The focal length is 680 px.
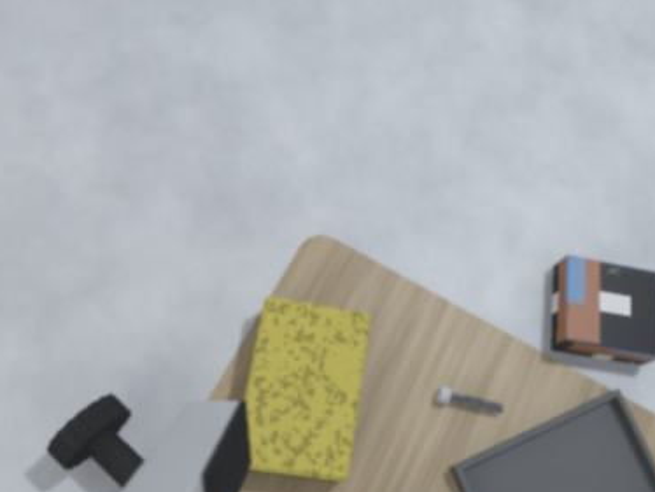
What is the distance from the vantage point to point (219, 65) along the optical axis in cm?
44.6

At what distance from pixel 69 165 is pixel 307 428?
0.202 metres

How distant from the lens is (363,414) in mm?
376

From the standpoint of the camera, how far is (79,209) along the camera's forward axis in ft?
1.315

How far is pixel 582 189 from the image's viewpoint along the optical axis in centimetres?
44.7

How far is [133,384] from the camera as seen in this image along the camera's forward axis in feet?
1.211

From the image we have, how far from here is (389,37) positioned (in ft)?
1.545

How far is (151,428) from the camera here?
0.362 meters

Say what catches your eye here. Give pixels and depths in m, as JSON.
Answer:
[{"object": "sponge", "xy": [305, 389], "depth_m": 0.353}, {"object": "box", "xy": [605, 310], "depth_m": 0.393}, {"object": "bolt", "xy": [97, 440], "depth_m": 0.332}]

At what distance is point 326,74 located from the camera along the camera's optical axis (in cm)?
45.4

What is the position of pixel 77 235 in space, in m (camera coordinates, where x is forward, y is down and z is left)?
(0.395, -0.005, 0.135)

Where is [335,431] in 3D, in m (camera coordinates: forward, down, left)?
(0.347, 0.096, -0.004)
